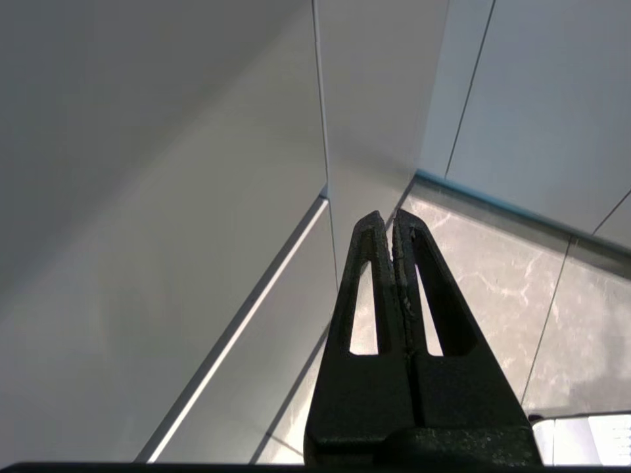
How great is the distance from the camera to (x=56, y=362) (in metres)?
0.243

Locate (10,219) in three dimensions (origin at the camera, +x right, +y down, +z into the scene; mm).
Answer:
(-126, -7, 186)

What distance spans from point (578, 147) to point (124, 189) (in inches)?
28.69

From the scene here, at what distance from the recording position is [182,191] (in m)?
0.274

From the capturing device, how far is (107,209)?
22.9 centimetres

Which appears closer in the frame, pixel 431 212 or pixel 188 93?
pixel 188 93

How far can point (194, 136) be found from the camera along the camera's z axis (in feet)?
0.858

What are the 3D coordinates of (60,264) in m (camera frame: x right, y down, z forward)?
(-0.125, 0.014, 0.218)

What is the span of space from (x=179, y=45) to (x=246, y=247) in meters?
0.192

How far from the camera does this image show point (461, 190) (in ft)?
3.336

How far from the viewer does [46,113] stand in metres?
0.180

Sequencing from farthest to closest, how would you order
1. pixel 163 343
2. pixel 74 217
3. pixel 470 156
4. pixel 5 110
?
pixel 470 156, pixel 163 343, pixel 74 217, pixel 5 110

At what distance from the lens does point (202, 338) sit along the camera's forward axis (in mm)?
383

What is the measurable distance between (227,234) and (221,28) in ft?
0.505

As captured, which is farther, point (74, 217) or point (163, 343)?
point (163, 343)

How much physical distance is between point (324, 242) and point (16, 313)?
39.2 cm

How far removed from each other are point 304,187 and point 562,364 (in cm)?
70.2

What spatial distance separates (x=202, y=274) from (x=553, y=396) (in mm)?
762

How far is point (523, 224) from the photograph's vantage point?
0.976 metres

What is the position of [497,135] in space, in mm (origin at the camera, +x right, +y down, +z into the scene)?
(335, -187, 768)

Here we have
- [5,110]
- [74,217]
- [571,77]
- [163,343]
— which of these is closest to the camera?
[5,110]

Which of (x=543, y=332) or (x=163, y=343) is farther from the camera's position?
(x=543, y=332)

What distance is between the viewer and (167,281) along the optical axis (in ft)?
0.992
